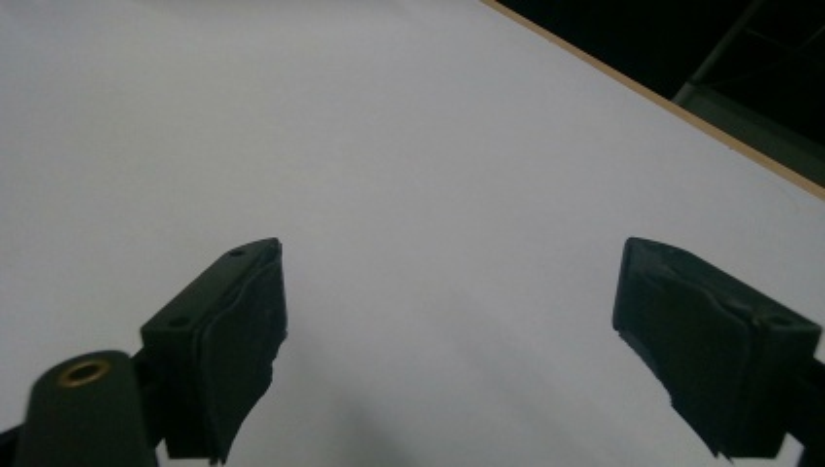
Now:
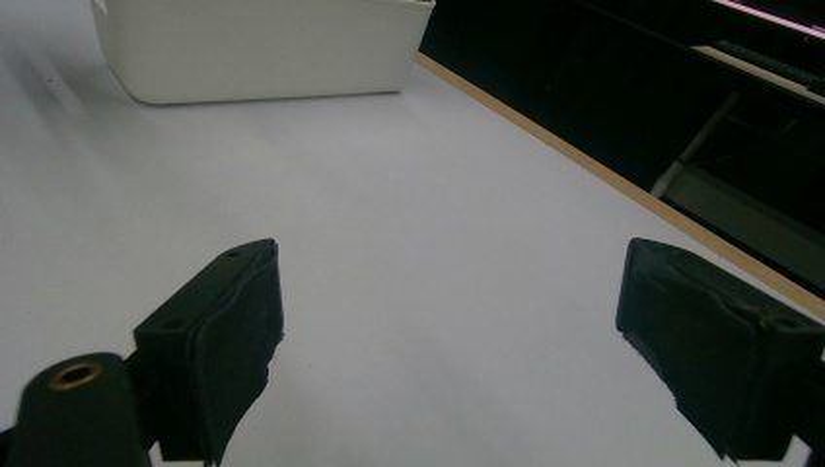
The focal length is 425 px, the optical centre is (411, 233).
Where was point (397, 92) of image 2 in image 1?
out of view
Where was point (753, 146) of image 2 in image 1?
[771, 63]
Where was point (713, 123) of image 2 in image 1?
[729, 39]
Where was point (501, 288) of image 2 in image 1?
[501, 167]
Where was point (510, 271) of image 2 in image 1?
[511, 152]
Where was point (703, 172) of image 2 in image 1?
[715, 93]
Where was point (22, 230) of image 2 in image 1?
out of view
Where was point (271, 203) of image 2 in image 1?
[255, 83]
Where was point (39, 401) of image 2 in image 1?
on the gripper
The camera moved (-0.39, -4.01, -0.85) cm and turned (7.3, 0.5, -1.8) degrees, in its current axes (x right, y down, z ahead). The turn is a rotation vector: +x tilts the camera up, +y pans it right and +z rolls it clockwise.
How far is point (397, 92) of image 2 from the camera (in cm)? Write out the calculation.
In image 1: out of view, so can't triangulate
Depth ≈ 46.6 cm
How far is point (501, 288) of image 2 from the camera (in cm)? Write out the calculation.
In image 1: (501, 167)
Lens distortion: small
With the camera's turn undone = (501, 167) rotated by (-7.3, -0.5, 1.8) degrees = (497, 224)
Parallax in y = 224 - 288 = -64 px
Pixels from centre = 224 - 233 = -9 px
Depth = (focal length * move down - pixels from centre * move ahead) / parallax = (425 * (-4.01) - (-9) * (-0.85)) / (-64) = (-1704.25 - 7.65) / (-64) = -1711.9 / (-64) = 26.7 cm
